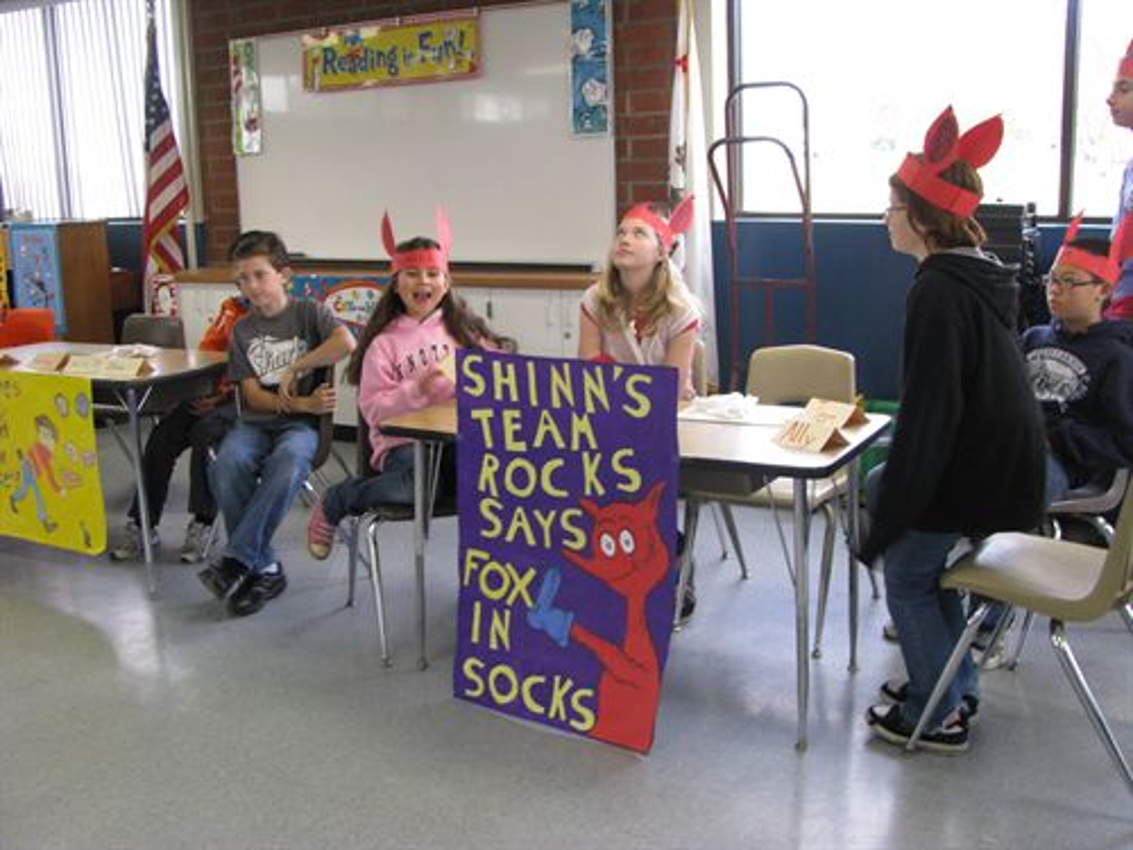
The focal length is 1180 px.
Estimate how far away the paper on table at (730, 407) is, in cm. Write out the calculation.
Endpoints: (680, 405), (796, 413)
Real size ≈ 28.7 cm
Size in the image = √((796 − 680)² + (413 − 405)²) = 116 px
Distance from the camera = focal length × real size / size in the image = 1180 × 28.7 / 116 = 291.9 cm
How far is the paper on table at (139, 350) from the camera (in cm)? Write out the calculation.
Endpoints: (112, 347), (158, 352)
Real size ≈ 15.8 cm
Size in the image = √((158 − 112)² + (352 − 347)²) = 46 px
Distance from the camera = focal length × real size / size in the image = 1180 × 15.8 / 46 = 405.3 cm
